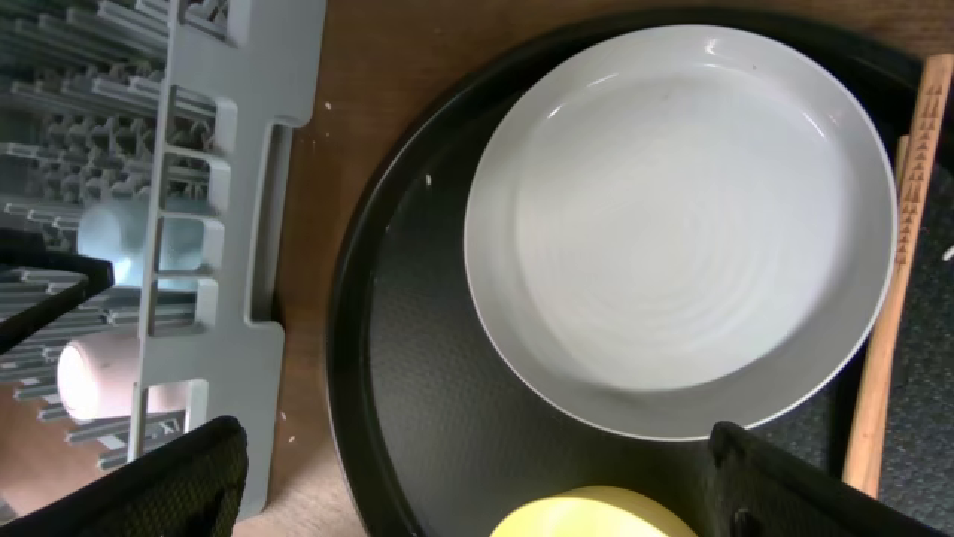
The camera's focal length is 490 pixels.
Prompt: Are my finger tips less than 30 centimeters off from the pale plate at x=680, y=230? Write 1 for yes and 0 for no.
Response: 1

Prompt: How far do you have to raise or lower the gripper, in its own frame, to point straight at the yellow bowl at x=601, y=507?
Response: 11.1 centimeters down.

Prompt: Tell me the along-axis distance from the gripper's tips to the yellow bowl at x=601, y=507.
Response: 7.6 centimeters.

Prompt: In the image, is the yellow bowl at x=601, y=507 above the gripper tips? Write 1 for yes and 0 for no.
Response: 0.

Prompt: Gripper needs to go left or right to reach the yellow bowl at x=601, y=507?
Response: Right.

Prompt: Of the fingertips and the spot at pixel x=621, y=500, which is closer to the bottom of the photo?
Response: The spot at pixel x=621, y=500.

